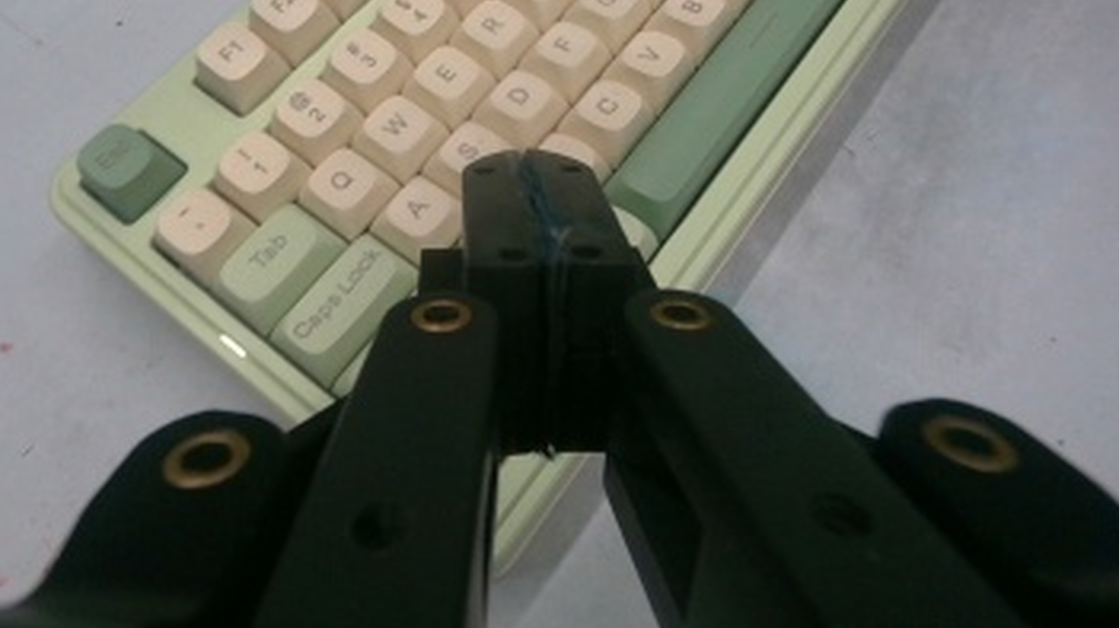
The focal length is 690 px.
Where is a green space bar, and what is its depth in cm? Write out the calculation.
Pixel: (747, 49)
Edge pixels: (728, 32), (784, 75)
Size in the image = √((784 - 728)² + (75 - 32)²) = 71 px
Actual size ≈ 1.7 cm
Distance = focal length × actual size / size in the image = 690 × 1.7 / 71 = 16.5 cm
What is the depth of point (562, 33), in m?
0.17
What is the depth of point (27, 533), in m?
0.16
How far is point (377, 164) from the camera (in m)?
0.17
